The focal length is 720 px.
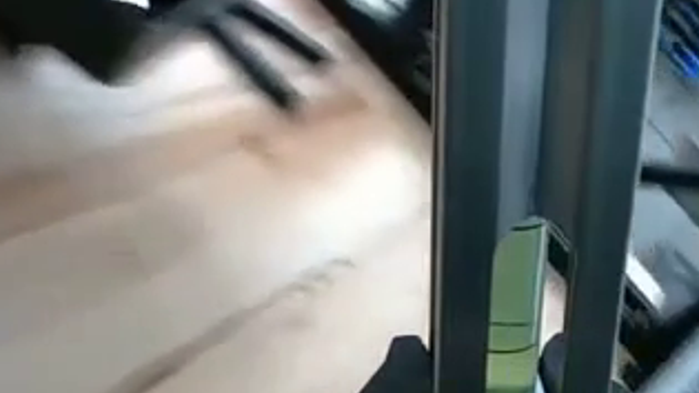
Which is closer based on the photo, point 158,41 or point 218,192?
point 158,41

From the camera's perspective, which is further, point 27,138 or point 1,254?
point 27,138

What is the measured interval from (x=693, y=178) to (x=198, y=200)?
1.250 ft

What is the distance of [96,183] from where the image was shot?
1.211 feet

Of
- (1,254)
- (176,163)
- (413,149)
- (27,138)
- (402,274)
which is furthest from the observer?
(413,149)

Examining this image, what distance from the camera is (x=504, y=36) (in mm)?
57

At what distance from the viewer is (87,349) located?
1.008 feet

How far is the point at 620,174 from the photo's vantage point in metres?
0.06

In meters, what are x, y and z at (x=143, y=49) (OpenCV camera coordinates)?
(-0.088, -0.063, 0.329)

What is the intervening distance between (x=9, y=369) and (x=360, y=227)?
24.9cm

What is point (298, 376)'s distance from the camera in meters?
0.37

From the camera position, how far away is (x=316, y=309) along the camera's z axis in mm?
407

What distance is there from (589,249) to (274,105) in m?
0.46

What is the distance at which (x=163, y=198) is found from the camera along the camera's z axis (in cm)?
39.0

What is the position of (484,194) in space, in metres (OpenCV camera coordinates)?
(0.012, 0.000, 0.060)

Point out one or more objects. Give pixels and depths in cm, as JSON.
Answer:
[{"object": "silver spirit level", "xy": [527, 180], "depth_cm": 6.1}]

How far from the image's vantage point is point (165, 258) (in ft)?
1.20
